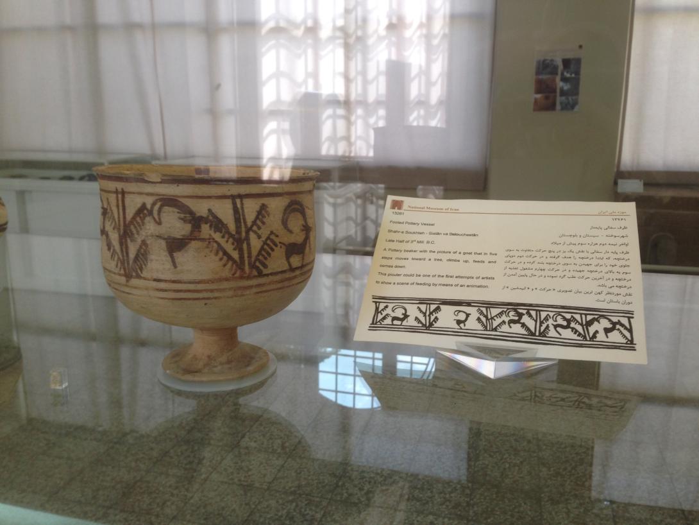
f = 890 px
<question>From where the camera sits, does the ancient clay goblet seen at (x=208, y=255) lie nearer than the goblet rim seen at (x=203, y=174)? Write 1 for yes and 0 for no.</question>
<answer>1</answer>
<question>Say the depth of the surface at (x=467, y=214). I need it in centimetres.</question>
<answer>The depth is 68.5 cm.</answer>
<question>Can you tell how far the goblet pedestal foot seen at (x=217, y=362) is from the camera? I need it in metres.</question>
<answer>Somewhere near 0.641 m.</answer>
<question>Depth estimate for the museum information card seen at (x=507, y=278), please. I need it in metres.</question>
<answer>Roughly 0.651 m from the viewpoint.</answer>
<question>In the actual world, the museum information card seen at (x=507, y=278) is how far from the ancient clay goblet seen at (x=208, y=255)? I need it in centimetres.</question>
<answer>Straight line: 22.1 cm.</answer>
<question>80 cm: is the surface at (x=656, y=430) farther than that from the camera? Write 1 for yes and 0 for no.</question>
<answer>0</answer>
